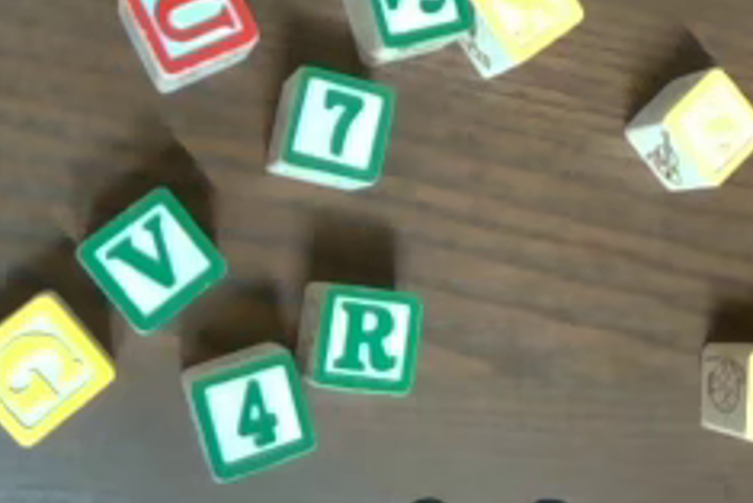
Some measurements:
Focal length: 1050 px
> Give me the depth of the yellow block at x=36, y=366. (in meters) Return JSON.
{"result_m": 0.275}
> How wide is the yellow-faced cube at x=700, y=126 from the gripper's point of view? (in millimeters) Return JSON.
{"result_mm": 41}
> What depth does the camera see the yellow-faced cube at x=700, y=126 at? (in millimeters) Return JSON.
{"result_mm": 347}
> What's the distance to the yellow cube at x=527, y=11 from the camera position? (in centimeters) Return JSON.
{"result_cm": 32.8}
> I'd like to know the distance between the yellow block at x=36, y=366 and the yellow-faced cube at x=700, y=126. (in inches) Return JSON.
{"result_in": 8.5}
